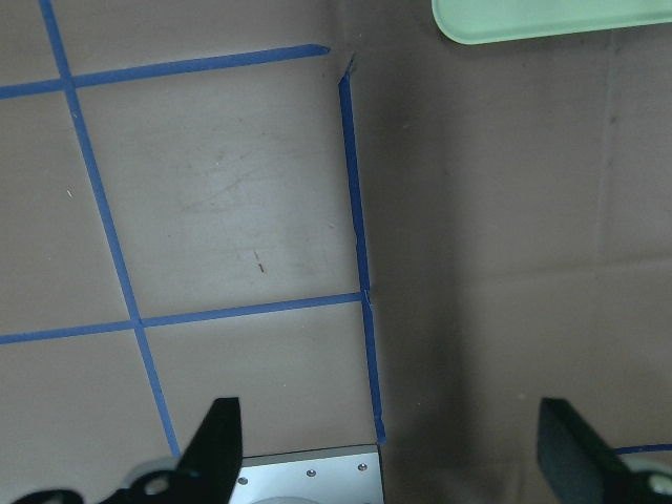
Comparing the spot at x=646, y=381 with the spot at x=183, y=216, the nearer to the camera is the spot at x=183, y=216.
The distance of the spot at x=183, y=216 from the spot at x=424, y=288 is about 253 mm.
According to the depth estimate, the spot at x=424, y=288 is 505 mm from the camera.
